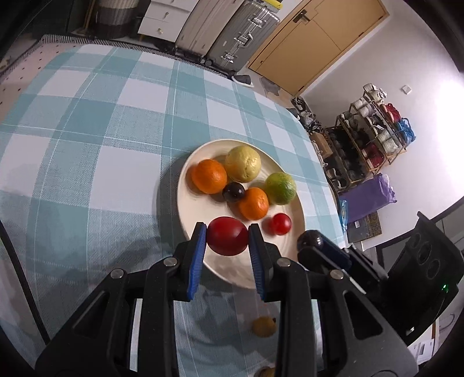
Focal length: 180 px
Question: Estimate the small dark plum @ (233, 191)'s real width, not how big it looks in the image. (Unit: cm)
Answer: 2.8 cm or so.

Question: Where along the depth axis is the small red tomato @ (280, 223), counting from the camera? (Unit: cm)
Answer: About 24.2 cm.

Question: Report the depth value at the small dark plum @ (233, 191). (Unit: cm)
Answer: 21.8 cm from the camera.

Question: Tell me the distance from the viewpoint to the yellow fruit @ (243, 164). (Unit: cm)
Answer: It's roughly 22.3 cm from the lens.

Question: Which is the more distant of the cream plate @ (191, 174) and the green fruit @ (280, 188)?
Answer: The green fruit is further away.

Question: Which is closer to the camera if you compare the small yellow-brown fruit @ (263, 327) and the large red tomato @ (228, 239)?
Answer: Going with the large red tomato.

